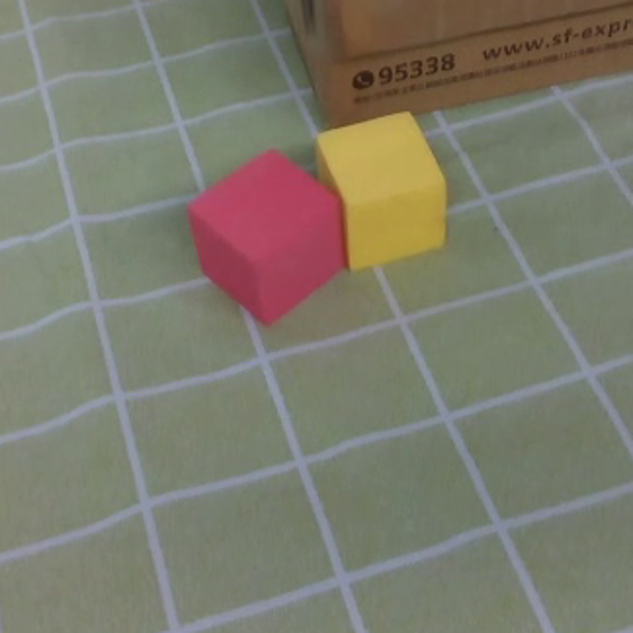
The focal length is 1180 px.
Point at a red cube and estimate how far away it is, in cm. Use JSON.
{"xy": [268, 225], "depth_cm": 38.6}
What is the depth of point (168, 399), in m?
0.39
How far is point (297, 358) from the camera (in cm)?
39.4
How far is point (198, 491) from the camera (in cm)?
36.2
